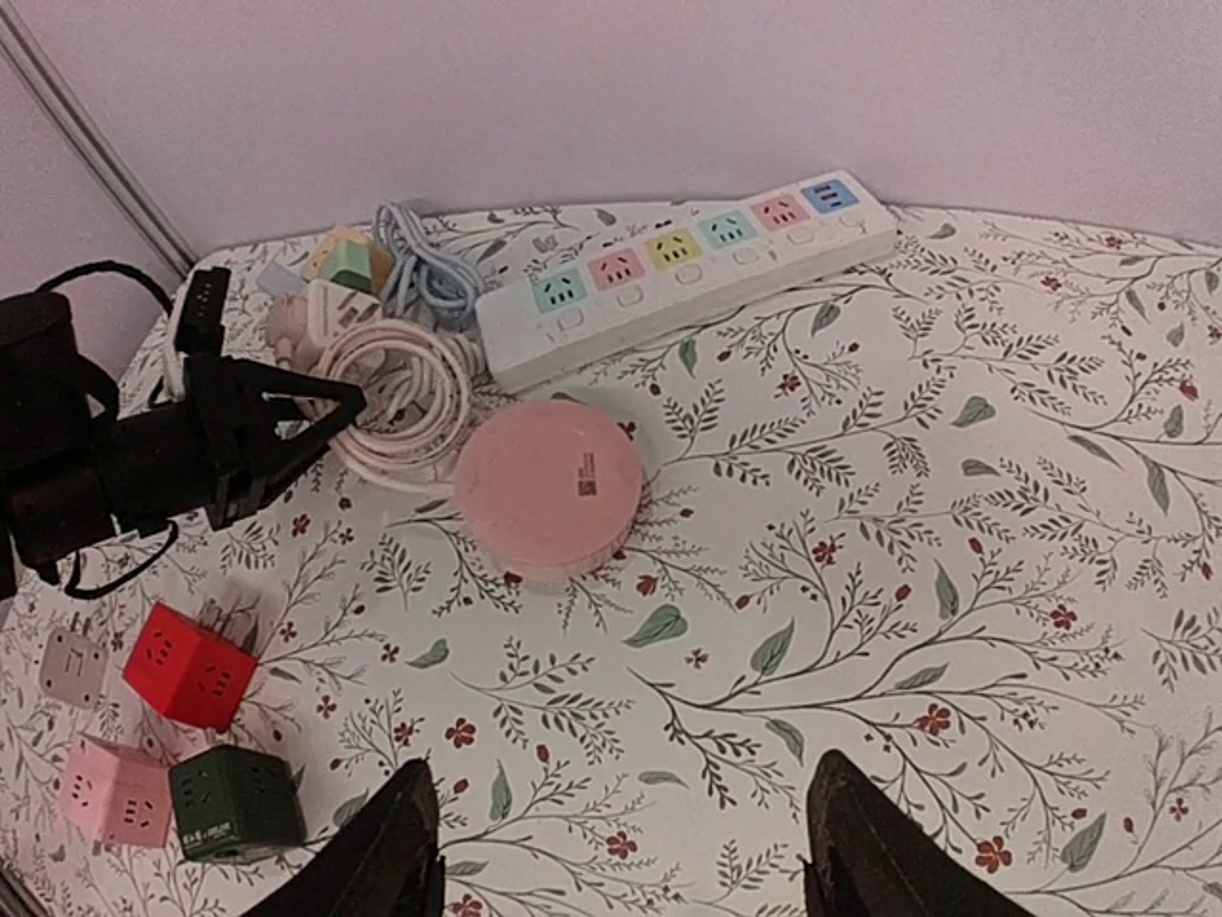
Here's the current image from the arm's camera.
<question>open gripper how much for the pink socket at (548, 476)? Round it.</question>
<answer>~10 cm</answer>
